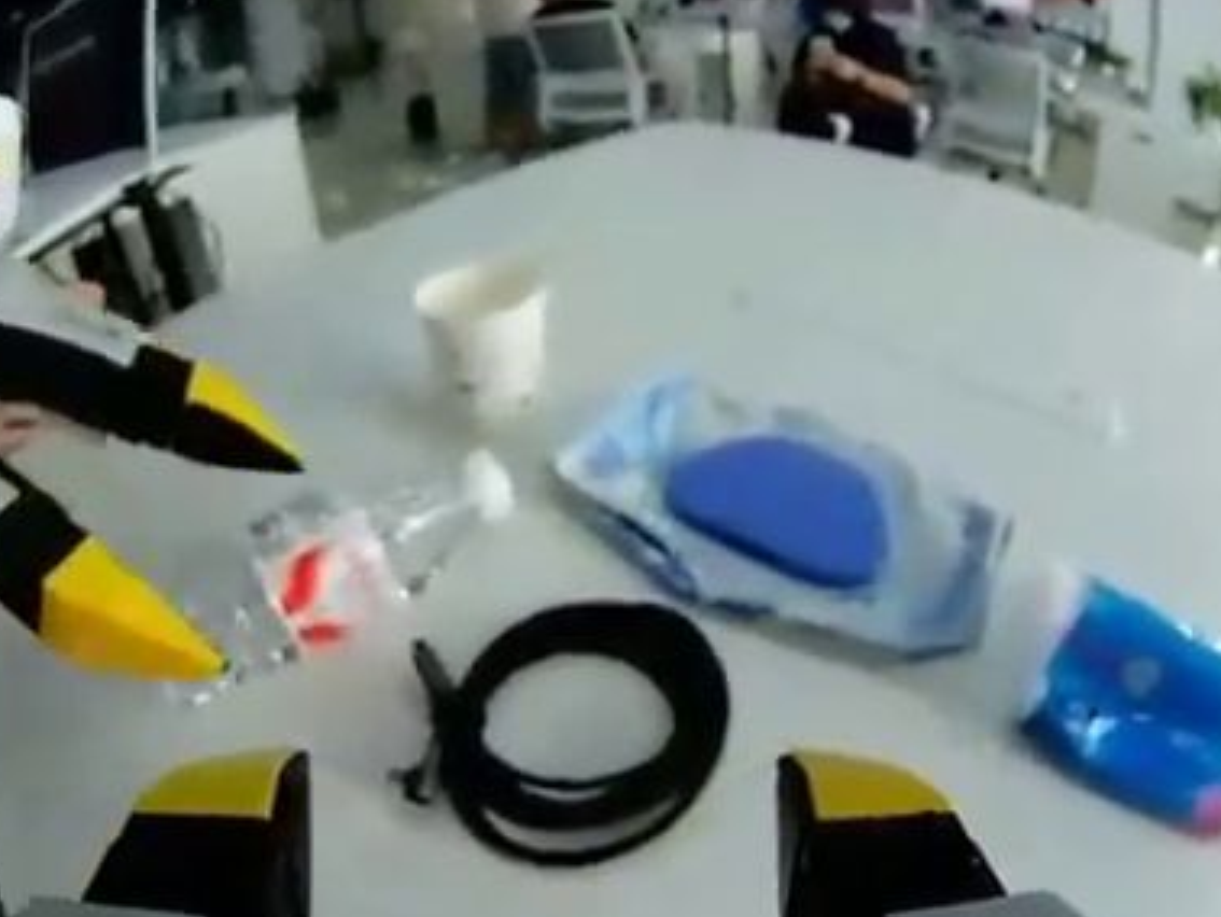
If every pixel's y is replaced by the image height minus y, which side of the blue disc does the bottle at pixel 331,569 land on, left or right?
left
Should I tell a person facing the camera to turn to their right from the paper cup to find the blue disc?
no
